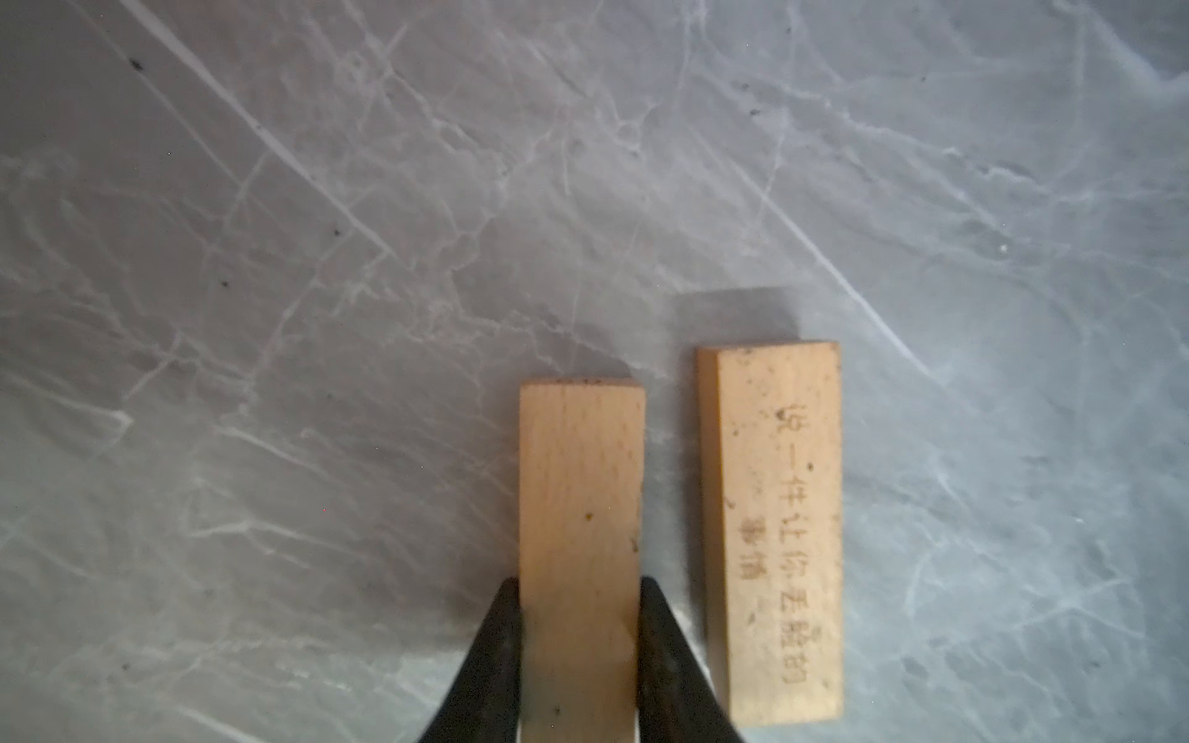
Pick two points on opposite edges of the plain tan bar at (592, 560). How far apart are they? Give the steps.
Actual span ≈ 2.4 cm
Opposite edges: (518, 560), (639, 561)
Apparent span = sqrt((639 - 518)^2 + (561 - 560)^2) = 121 px
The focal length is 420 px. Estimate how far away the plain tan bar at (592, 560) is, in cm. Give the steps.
Depth = focal length * actual span / apparent span = 420 * 2.4 / 121 = 8.3 cm
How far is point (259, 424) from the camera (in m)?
0.095
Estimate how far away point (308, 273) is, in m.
0.092
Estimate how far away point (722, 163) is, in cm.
9.2
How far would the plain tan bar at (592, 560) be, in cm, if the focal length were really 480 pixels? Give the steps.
Depth = focal length * actual span / apparent span = 480 * 2.4 / 121 = 9.5 cm
